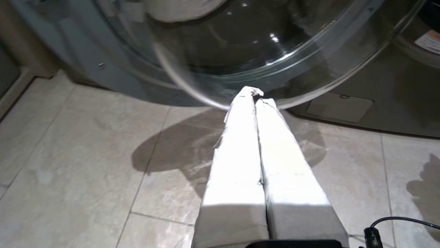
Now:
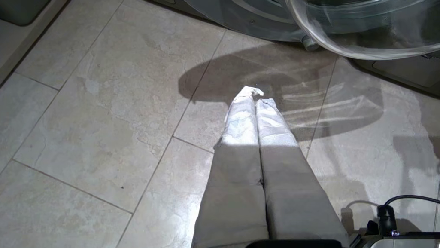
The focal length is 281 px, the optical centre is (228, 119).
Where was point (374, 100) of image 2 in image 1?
[315, 142]
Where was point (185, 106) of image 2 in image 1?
[140, 180]
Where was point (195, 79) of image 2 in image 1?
[147, 152]
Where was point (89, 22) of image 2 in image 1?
[39, 114]
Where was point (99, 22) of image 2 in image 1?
[50, 113]
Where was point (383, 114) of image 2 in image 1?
[327, 152]
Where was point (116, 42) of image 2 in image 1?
[67, 129]
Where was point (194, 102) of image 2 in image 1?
[148, 173]
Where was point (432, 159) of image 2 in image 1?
[378, 187]
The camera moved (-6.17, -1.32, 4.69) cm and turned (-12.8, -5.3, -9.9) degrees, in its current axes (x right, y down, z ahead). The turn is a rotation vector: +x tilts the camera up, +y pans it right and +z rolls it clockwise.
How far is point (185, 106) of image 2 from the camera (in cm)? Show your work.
In image 1: (140, 180)
Lens distortion: small
Without the rotation = (140, 180) rotated by (12.8, 5.3, 9.9) degrees = (166, 103)
Disparity in x = 166 - 185 = -19 px
Pixels from centre = 166 - 228 = -62 px
Depth = (focal length · move right - pixels from centre · move ahead) / disparity = (281 · (-6.17) - (-62) · 4.69) / (-19) = (-1733.77 - (-290.78)) / (-19) = -1442.99 / (-19) = 75.9 cm
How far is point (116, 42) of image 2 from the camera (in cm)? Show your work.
In image 1: (67, 129)
Lens distortion: small
Without the rotation = (67, 129) rotated by (12.8, 5.3, 9.9) degrees = (102, 41)
Disparity in x = 102 - 116 = -14 px
Pixels from centre = 102 - 228 = -126 px
Depth = (focal length · move right - pixels from centre · move ahead) / disparity = (281 · (-6.17) - (-126) · 4.69) / (-14) = (-1733.77 - (-590.94)) / (-14) = -1142.83 / (-14) = 81.6 cm
